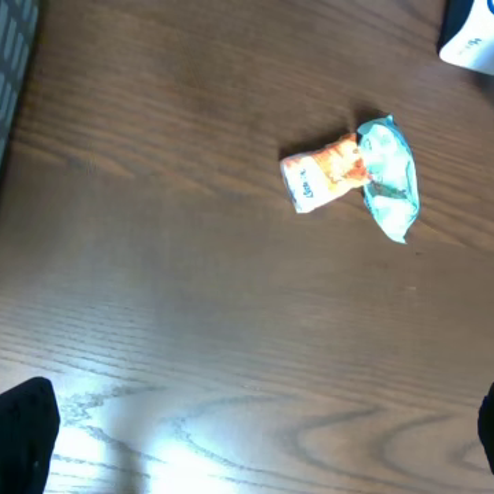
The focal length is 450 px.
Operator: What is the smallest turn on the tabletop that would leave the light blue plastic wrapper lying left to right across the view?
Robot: 74°
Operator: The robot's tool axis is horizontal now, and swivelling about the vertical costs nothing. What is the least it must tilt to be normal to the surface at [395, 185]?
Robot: 54°
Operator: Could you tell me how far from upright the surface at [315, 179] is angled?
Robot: 79°
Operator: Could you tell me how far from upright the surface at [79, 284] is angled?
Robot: 90°
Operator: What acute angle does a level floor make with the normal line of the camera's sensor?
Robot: 80°
